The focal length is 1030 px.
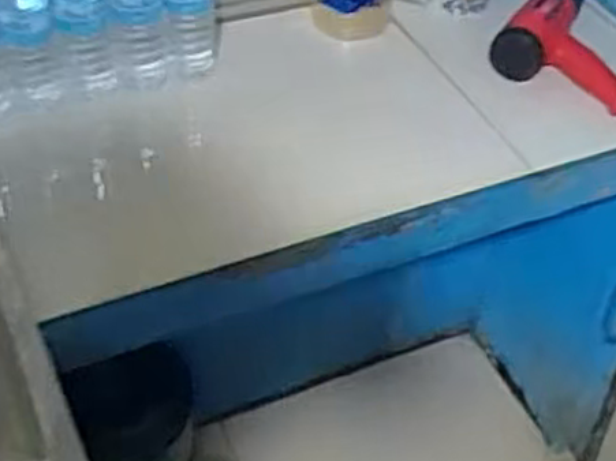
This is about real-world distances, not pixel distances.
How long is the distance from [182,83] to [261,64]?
152 mm

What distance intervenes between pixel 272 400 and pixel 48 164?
2.387 feet

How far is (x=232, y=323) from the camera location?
3.498 feet

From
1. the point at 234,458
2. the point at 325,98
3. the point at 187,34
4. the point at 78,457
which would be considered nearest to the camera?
the point at 78,457

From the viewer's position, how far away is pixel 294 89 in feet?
4.431

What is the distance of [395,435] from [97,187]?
79.1cm

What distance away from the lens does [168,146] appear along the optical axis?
1.317m

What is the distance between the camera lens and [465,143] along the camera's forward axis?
4.378 feet

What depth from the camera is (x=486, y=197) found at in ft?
3.773

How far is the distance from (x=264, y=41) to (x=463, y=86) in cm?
26.8

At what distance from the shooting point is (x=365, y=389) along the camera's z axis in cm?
193.0

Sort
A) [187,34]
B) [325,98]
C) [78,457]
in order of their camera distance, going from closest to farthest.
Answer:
[78,457] < [187,34] < [325,98]

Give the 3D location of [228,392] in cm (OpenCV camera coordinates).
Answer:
(-13.1, 26.9, 176.4)

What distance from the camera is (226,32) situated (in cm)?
132.4

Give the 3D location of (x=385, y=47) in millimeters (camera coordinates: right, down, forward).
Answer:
(103, -242, 1338)

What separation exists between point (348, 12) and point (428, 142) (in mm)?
199

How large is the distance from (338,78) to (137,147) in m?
0.275

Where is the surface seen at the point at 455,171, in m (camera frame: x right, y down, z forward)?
(0.194, -0.078, 1.343)

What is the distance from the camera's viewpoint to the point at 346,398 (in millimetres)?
1915

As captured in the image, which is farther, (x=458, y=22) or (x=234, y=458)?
(x=234, y=458)

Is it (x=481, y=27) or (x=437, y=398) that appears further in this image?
(x=437, y=398)

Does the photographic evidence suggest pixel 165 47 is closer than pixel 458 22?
Yes

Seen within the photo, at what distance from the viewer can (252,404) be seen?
185.3 centimetres
